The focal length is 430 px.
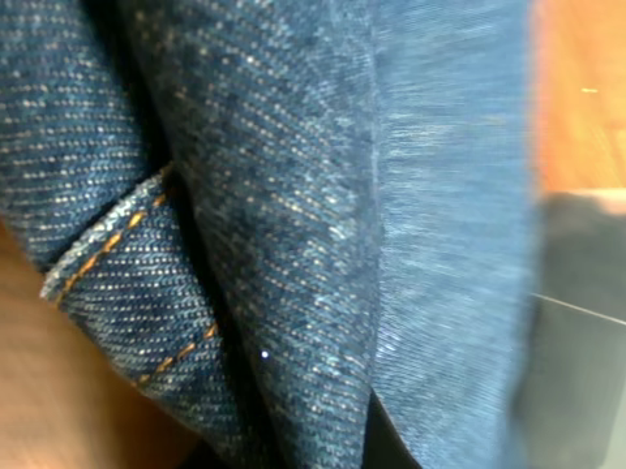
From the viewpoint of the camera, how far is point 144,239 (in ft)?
0.235

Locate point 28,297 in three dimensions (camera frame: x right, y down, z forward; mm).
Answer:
(-74, 16, 106)

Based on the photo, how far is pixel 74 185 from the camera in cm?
6.9

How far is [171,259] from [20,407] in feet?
0.246

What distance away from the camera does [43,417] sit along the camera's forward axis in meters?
0.112

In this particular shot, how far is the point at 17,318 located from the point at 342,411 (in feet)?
0.291

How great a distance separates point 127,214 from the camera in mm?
71

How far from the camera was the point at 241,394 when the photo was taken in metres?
0.072

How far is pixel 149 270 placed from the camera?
0.072 metres

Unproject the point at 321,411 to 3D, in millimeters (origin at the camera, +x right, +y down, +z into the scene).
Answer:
(1, 28, 66)

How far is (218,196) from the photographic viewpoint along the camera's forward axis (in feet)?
0.239

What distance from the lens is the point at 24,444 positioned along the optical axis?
0.109m

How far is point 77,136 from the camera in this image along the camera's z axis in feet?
0.226

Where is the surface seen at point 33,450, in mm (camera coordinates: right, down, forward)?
(-76, 58, 111)

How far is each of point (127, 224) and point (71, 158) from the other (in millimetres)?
14

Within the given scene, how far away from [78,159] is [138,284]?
0.023 metres

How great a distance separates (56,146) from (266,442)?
0.059 meters
